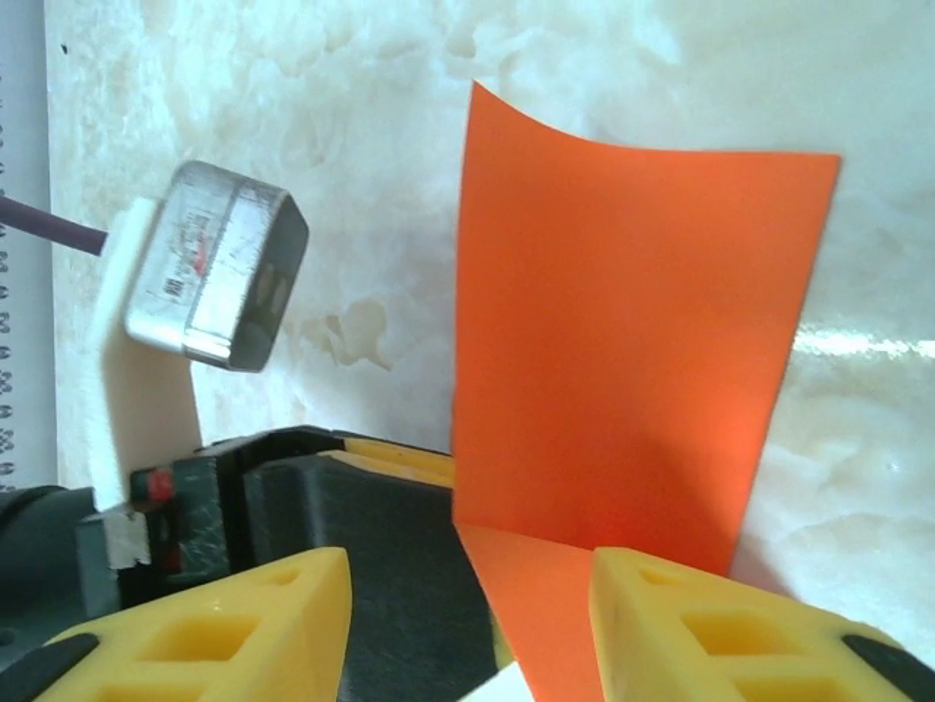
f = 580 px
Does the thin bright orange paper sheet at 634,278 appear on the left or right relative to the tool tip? right
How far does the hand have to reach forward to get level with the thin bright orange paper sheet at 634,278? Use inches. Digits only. 2.8
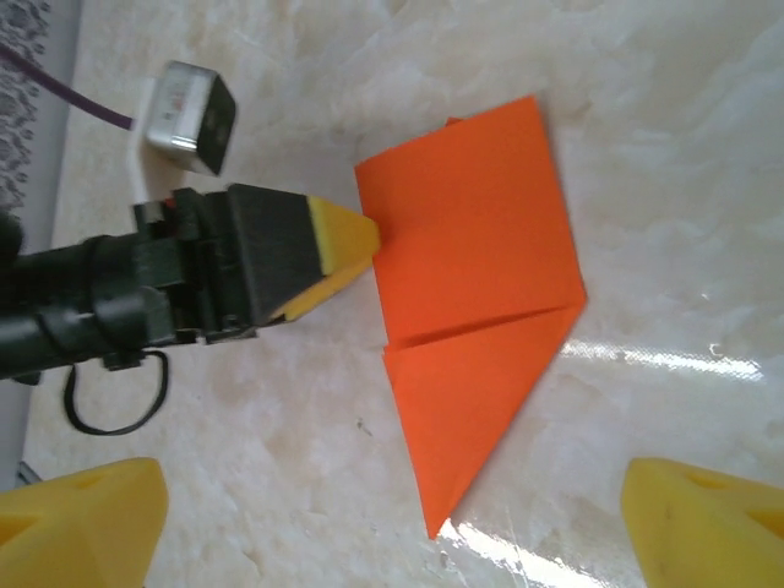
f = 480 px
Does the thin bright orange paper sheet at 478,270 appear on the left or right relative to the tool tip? right
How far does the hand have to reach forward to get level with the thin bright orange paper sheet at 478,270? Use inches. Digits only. 5.7
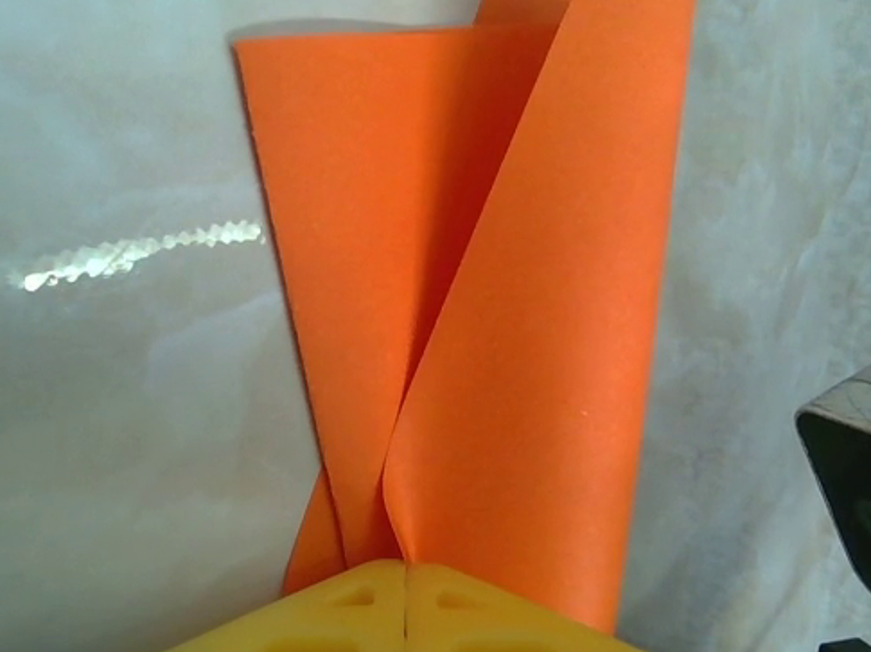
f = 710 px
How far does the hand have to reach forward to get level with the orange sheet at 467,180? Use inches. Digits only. 0.9
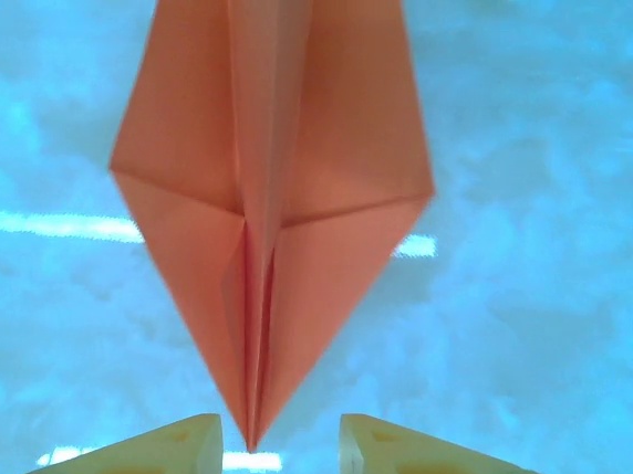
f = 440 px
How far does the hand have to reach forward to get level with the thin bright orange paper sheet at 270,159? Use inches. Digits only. 3.1
